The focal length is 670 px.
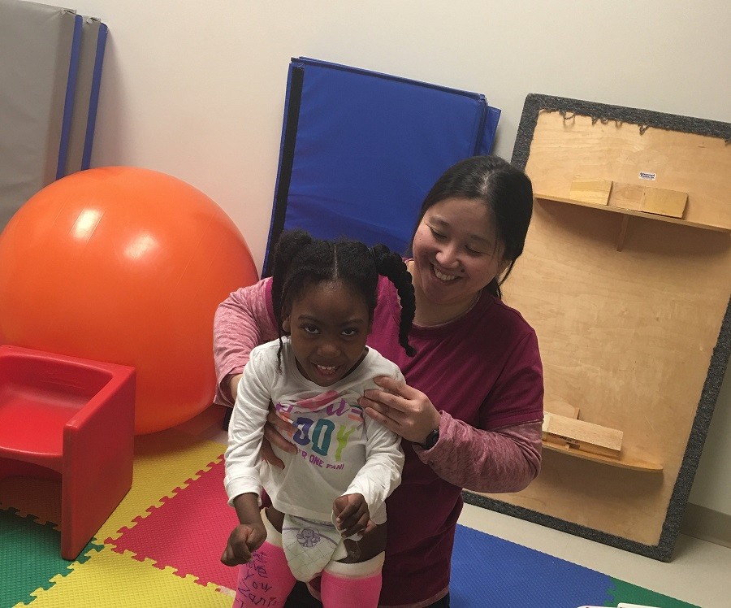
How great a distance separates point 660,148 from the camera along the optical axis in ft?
7.51

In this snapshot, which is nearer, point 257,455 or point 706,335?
point 257,455

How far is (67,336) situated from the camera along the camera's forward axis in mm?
2057

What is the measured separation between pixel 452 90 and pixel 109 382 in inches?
59.1

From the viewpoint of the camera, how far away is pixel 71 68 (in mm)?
2664

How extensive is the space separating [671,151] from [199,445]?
2.00 meters

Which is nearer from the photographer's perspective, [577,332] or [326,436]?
[326,436]

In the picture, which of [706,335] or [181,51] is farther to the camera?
[181,51]

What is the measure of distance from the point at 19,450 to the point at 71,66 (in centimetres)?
161

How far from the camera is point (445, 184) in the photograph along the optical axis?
49.3 inches

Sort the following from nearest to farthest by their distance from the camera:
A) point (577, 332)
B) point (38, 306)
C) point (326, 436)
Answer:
point (326, 436) → point (38, 306) → point (577, 332)

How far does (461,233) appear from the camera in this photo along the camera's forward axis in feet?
3.93

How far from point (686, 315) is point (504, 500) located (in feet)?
3.07

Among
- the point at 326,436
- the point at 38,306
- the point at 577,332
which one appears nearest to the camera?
the point at 326,436

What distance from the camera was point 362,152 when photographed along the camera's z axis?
2439mm

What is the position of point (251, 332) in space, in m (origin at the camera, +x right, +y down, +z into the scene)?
(-0.24, 0.06, 1.37)

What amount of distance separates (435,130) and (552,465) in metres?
1.31

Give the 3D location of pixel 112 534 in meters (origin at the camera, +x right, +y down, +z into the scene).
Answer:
(-0.75, 0.68, 1.98)

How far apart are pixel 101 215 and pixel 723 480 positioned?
7.90ft

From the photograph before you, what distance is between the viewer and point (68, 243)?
209 cm

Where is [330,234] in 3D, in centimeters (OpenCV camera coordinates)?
(-13, -26, 252)

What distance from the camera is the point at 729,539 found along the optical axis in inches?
99.2

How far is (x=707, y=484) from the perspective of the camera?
251 centimetres
